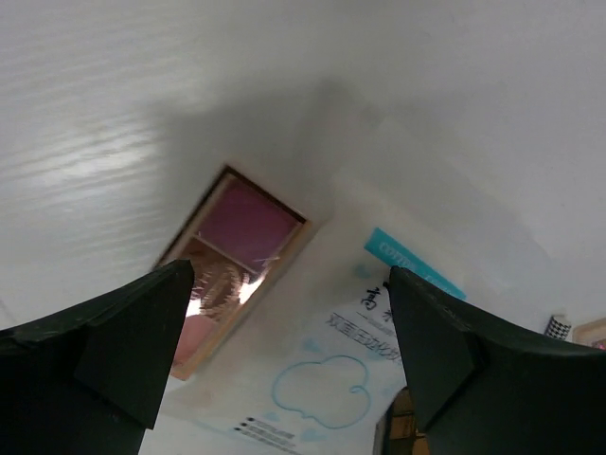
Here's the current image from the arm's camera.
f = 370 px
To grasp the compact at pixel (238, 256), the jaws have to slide left.
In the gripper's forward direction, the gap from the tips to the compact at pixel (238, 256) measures 0.016 metres.
